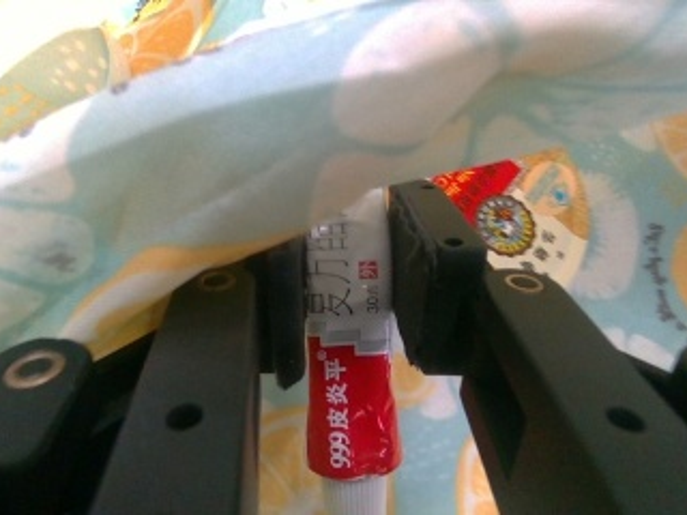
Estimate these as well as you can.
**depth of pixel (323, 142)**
Its depth is about 0.064 metres.

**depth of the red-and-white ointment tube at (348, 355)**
Its depth is about 0.091 metres.

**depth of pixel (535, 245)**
Its depth is about 0.132 metres.

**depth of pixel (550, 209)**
Its depth is about 0.137 metres.

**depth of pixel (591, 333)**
Its depth is about 0.068 metres.

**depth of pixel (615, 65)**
Its depth is about 0.065 metres.

